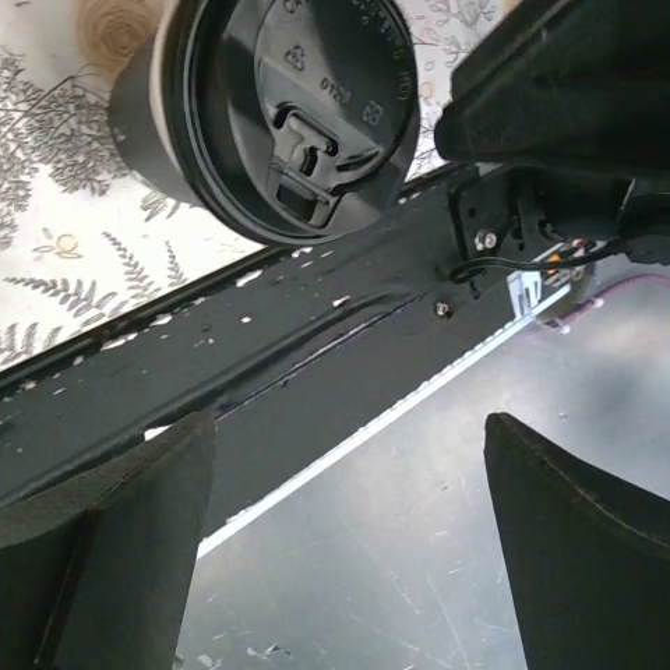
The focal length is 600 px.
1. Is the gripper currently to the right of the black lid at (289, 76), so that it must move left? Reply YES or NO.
YES
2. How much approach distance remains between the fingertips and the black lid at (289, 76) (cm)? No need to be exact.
8
